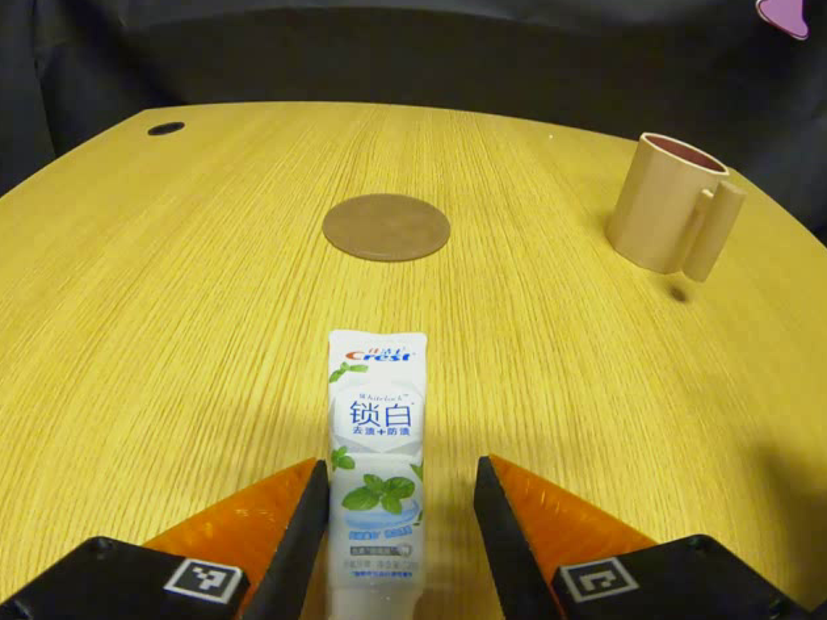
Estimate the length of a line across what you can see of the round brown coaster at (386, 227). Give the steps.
Physical span ≈ 9.2 cm
Edge pixels: (322, 227), (449, 227)
Span in pixels = 449 − 322 = 127 px
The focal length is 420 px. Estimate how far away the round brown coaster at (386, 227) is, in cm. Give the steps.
Depth = focal length × physical span / span in pixels = 420 × 9.2 / 127 = 30.4 cm
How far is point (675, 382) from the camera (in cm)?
19.8
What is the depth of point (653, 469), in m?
0.15
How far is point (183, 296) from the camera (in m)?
0.23
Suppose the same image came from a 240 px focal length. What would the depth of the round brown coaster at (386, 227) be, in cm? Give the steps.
Depth = focal length × physical span / span in pixels = 240 × 9.2 / 127 = 17.4 cm
